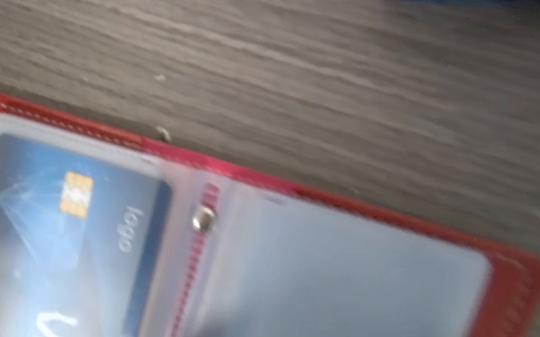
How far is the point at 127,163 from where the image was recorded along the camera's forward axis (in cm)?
9.5

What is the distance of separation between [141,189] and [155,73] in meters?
0.031

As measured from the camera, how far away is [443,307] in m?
0.104

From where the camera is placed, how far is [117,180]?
95 mm

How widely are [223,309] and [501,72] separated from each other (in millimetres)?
84

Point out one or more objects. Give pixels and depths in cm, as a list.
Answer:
- facing sleeve page [331,320]: 10.0 cm
- red card holder [519,299]: 10.9 cm

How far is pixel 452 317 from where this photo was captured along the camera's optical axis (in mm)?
104

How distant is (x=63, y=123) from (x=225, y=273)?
0.203 ft

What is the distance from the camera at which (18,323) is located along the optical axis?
93mm

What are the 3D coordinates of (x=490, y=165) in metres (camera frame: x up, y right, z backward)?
(0.000, 0.049, -0.107)

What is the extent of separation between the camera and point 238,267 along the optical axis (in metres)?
0.099

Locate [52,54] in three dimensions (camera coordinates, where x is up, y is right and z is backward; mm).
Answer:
(32, -63, -97)

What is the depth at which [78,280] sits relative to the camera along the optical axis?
94 millimetres

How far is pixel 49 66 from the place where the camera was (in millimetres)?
97
